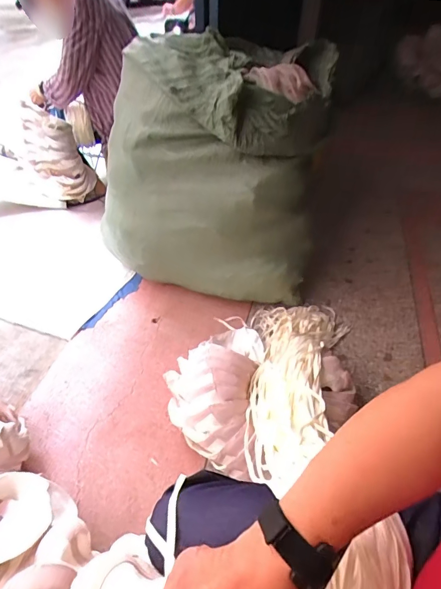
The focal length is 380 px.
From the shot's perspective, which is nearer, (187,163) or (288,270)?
(187,163)

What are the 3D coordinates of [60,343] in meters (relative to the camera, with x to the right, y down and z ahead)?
(-0.497, 0.152, 1.177)

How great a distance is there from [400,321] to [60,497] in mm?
1078

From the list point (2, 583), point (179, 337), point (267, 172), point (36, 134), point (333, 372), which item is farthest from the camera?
point (36, 134)

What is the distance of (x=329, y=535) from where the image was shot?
0.881 ft

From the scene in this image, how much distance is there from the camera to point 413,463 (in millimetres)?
265

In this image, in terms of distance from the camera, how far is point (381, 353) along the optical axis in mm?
1151

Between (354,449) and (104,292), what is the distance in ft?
4.472

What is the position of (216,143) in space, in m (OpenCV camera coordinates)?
(-0.011, -0.403, 1.012)

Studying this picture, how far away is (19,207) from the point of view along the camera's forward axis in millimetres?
1654

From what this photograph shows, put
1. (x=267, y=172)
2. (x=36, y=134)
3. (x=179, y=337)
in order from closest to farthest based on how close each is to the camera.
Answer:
1. (x=267, y=172)
2. (x=179, y=337)
3. (x=36, y=134)

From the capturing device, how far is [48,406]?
97.8cm

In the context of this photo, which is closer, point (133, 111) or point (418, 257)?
point (133, 111)

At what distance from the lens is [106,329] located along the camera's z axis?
3.912 feet

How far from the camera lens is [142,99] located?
105.6 cm

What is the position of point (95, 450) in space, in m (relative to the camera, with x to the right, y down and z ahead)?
(-0.299, 0.375, 0.908)

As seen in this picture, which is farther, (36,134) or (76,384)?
(36,134)

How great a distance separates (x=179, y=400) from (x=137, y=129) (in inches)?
29.02

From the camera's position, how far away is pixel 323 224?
4.456ft

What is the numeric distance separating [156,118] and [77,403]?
30.96 inches

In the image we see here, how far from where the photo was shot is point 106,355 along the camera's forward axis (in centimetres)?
111.5

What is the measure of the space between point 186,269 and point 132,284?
238 millimetres

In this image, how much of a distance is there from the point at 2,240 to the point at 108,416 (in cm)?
104.5
